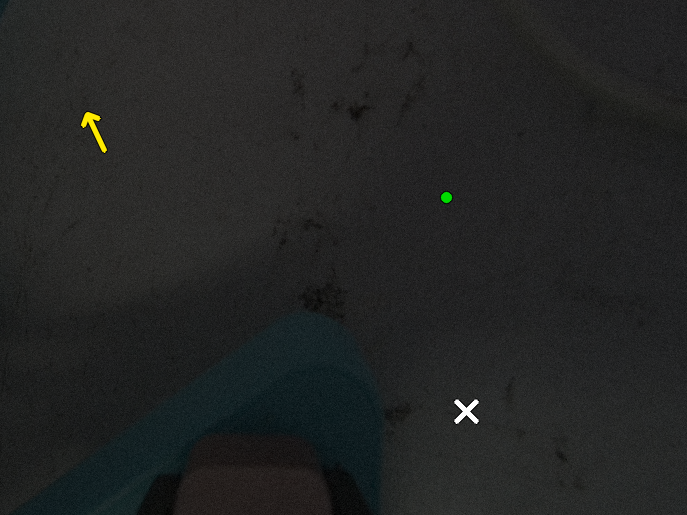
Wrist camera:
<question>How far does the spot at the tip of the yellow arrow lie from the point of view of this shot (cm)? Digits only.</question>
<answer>16.2</answer>
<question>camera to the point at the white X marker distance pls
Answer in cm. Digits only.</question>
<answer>14.8</answer>
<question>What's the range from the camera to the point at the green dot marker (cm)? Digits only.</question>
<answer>14.4</answer>
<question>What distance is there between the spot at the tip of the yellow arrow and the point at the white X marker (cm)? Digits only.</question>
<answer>16.2</answer>
